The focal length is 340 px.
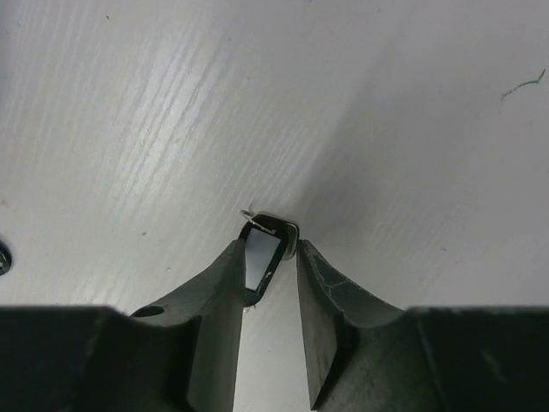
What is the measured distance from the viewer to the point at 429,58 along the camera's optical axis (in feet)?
0.425

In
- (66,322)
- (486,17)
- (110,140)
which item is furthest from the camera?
(110,140)

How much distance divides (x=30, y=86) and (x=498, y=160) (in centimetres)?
20.0

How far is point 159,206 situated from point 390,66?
0.376 ft

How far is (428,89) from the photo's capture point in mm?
133

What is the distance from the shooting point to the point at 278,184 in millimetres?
149

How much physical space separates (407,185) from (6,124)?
17.9 cm

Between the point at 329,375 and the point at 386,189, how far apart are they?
0.097 metres

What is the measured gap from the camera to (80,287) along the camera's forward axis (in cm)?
17.3

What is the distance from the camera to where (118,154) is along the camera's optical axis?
0.151 m

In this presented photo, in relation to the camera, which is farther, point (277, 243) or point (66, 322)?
point (277, 243)

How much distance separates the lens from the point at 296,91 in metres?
0.137

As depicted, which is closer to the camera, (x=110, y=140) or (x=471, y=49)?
(x=471, y=49)

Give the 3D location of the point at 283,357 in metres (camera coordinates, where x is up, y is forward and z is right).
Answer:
(-0.079, 0.175, 0.005)

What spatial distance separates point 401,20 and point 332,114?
1.65 inches

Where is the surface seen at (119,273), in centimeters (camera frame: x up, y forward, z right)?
(-3.4, 16.9, -7.7)

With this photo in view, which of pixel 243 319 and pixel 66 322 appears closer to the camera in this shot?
pixel 66 322

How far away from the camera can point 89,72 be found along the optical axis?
0.141 m

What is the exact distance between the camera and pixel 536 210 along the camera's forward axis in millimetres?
143

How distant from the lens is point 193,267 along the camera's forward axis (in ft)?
0.539

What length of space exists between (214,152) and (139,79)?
0.140 ft

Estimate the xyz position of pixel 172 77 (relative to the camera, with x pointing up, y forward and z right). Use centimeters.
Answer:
(5.3, 13.9, -4.2)

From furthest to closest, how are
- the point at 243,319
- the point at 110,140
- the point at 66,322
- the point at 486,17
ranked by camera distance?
the point at 243,319
the point at 110,140
the point at 486,17
the point at 66,322
